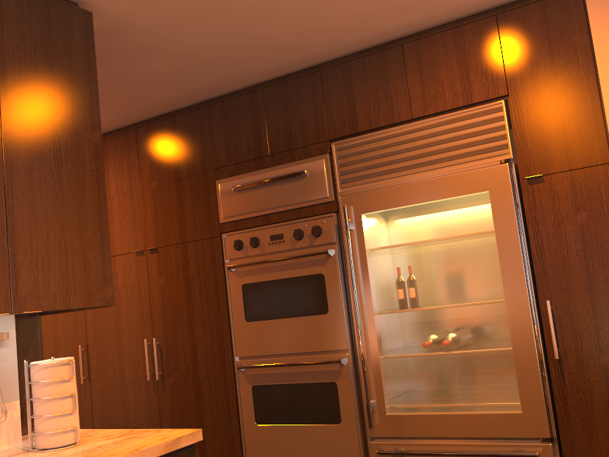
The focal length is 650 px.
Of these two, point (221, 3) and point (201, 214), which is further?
point (201, 214)

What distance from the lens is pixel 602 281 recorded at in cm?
279

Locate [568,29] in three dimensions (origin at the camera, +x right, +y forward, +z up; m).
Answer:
(1.18, 2.91, 0.88)

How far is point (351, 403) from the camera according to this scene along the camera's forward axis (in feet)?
11.0

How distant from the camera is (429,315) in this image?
3175 millimetres

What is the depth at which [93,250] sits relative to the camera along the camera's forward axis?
95.9 inches

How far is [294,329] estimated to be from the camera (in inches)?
139

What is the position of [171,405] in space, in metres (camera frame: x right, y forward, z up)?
(-0.81, 3.97, -1.07)

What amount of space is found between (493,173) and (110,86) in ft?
6.83

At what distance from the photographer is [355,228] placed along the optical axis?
3.37 meters

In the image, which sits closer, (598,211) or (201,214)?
(598,211)

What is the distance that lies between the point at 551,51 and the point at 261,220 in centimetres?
172

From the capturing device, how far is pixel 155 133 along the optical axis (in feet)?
13.5

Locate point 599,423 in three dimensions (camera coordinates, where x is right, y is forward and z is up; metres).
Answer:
(1.25, 2.78, -0.82)

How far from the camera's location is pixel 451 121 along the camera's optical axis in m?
3.17

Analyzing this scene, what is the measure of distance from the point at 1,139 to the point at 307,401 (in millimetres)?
2063

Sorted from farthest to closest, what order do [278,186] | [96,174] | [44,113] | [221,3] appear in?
[278,186] → [221,3] → [96,174] → [44,113]

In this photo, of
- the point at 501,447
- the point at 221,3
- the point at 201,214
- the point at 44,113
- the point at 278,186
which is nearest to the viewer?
the point at 44,113

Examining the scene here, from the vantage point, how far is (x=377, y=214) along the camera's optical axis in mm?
3336

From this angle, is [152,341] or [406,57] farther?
[152,341]

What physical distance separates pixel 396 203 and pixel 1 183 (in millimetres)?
1836

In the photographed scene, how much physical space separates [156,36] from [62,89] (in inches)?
28.2

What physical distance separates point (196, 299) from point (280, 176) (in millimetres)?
933
